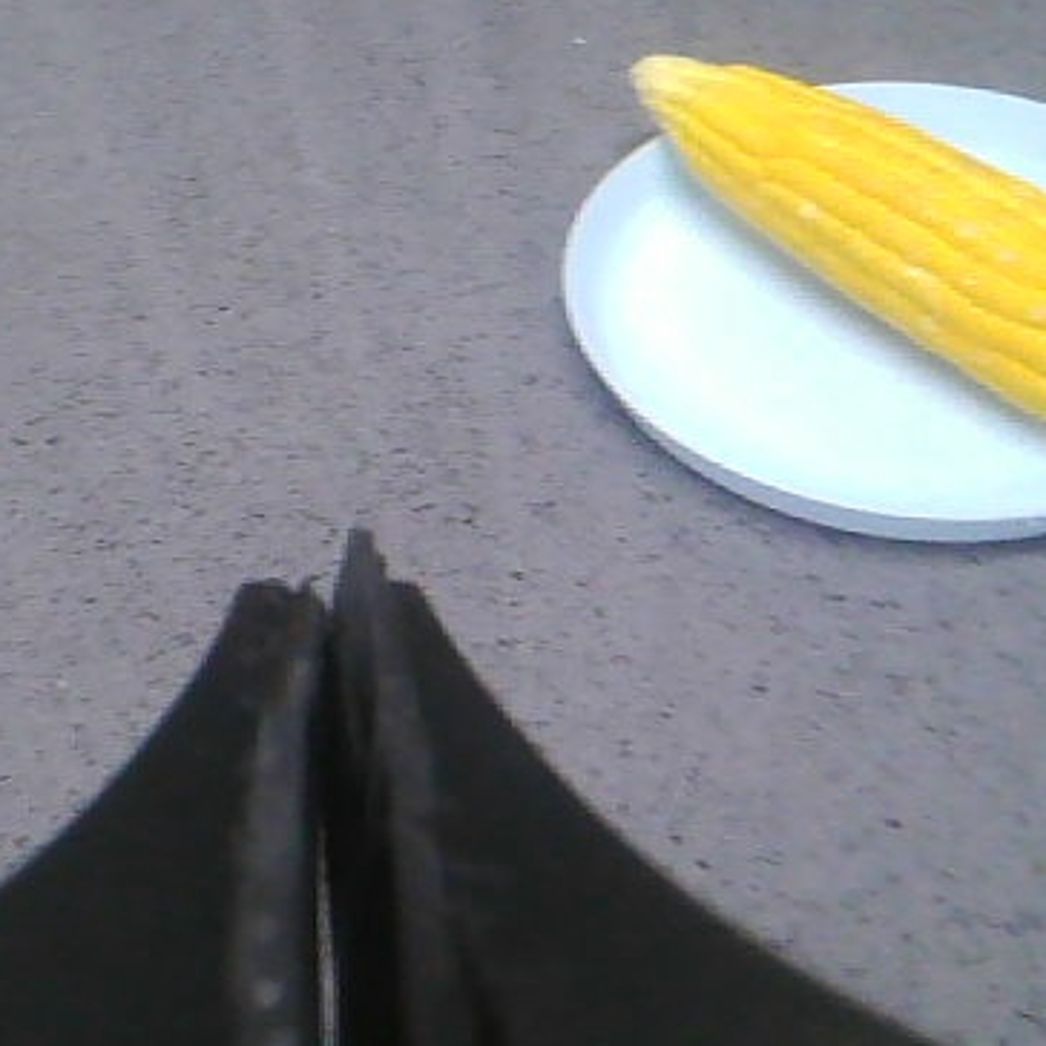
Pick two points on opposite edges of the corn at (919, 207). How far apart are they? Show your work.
Physical size ≈ 4.8 cm
Opposite edges: (868, 306), (951, 148)
Apparent size = √((951 - 868)² + (306 - 148)²) = 178 px
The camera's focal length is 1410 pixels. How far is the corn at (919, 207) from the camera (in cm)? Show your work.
Distance from the camera = focal length × physical size / apparent size = 1410 × 4.8 / 178 = 38.0 cm
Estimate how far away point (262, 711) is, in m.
0.10
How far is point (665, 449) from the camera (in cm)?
38.7
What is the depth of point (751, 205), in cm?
41.4
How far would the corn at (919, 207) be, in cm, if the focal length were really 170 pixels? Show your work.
Distance from the camera = focal length × physical size / apparent size = 170 × 4.8 / 178 = 4.6 cm
